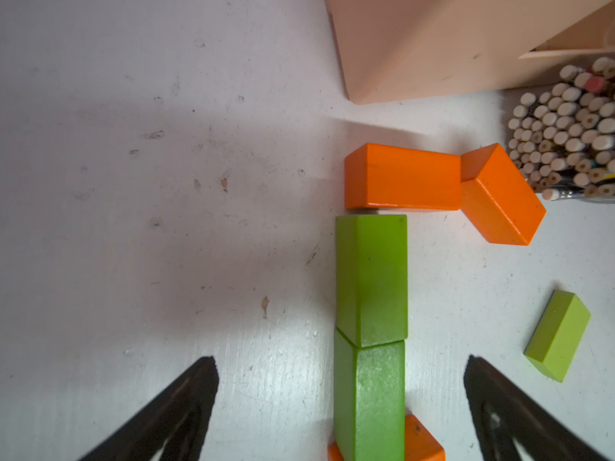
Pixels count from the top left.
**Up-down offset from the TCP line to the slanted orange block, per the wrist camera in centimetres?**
up 3.3cm

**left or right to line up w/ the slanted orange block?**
right

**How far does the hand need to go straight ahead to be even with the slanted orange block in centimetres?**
8.5cm

